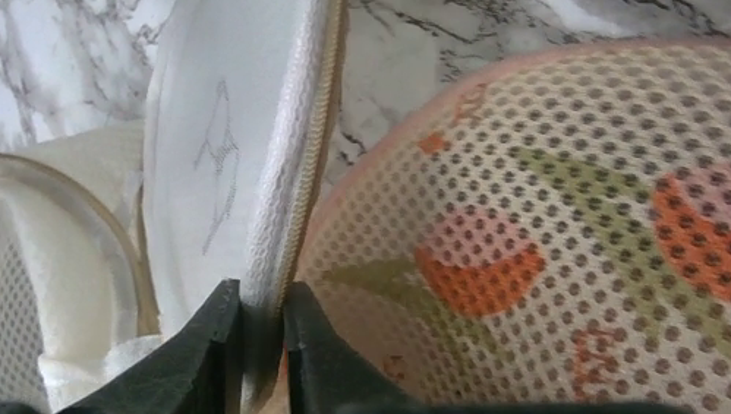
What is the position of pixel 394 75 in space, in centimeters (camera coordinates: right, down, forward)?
(0.8, -3.9, 19.2)

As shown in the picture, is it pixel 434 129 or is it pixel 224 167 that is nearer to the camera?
pixel 434 129

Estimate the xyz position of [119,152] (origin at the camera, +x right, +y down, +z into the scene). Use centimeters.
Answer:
(-9.9, -2.2, 24.6)

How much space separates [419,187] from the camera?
0.445 feet

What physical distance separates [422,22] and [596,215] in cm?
9.4

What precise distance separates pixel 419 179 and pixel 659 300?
0.052 meters

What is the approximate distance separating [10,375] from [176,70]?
0.124m

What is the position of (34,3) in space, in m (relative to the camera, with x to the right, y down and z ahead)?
(-0.206, -0.127, 0.374)

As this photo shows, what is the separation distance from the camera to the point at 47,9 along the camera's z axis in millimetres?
360

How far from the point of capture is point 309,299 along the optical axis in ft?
0.417

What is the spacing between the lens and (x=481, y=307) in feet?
0.414

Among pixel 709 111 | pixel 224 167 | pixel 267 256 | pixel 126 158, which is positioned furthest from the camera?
pixel 126 158

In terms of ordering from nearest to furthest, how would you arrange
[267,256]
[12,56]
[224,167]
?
[267,256] < [224,167] < [12,56]

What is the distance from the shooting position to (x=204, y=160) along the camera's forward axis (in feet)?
0.640

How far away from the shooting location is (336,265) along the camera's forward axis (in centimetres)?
15.2

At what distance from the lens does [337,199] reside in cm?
15.2

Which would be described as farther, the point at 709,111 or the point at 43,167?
the point at 43,167

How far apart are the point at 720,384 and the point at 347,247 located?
0.258ft

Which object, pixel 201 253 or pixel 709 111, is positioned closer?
pixel 709 111

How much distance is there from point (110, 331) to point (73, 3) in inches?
8.44

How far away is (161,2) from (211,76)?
102mm

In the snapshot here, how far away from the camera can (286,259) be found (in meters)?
0.131

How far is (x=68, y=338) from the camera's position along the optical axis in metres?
0.203
